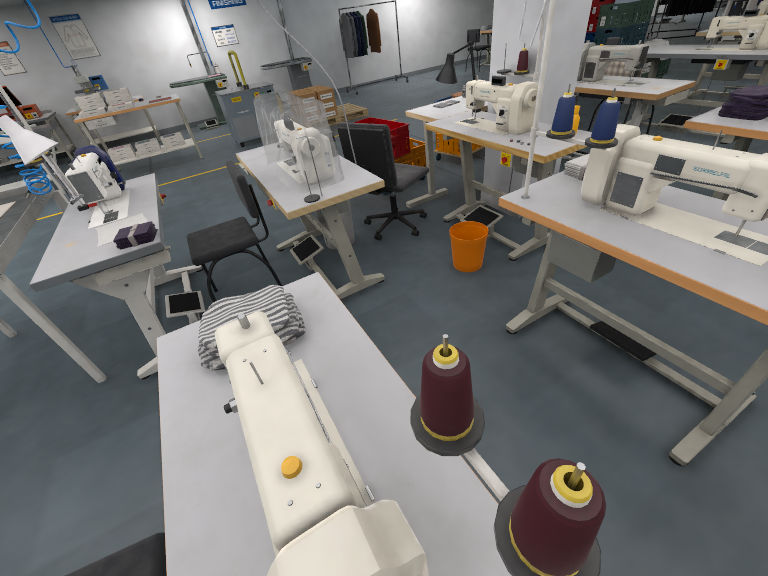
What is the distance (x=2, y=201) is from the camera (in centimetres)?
224.6

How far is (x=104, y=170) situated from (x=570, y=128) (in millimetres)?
2388

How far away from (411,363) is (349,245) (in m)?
0.807

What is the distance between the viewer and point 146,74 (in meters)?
6.703

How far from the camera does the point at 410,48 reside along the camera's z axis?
8.932 metres

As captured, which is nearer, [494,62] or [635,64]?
[494,62]

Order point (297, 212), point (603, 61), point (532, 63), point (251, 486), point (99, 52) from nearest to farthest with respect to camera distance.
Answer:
point (251, 486)
point (297, 212)
point (532, 63)
point (603, 61)
point (99, 52)

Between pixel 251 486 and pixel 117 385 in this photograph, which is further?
pixel 117 385

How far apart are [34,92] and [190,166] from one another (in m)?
3.737

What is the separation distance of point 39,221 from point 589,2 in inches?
230.69

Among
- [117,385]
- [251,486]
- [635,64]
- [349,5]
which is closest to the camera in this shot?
[251,486]

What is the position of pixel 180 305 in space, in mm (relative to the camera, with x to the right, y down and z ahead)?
(-1338, 115, 2281)

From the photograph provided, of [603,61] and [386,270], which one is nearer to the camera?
[386,270]

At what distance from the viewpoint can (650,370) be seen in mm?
1633

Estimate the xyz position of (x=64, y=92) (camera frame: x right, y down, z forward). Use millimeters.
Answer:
(-5784, -3539, 6282)

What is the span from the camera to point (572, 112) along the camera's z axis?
3.884 feet

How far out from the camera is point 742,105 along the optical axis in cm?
188.4

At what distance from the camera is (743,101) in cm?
188.0

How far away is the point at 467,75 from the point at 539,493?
9.804m

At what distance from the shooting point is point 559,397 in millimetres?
1583

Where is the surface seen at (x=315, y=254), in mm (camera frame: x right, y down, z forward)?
(-512, -250, 2593)

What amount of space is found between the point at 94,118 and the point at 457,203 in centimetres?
491.0

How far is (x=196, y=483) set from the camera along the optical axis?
0.713 m
